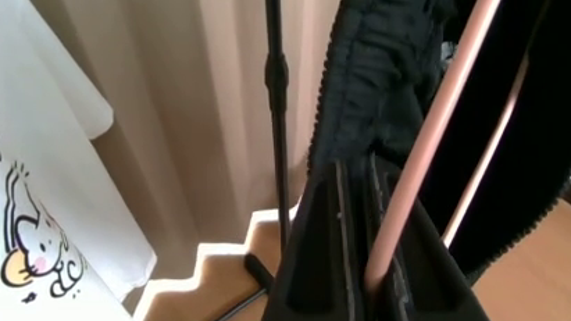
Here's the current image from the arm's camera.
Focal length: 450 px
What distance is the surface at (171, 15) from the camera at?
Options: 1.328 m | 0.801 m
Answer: 0.801 m
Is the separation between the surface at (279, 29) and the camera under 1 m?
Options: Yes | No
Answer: Yes
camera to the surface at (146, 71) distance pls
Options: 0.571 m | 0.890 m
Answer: 0.890 m
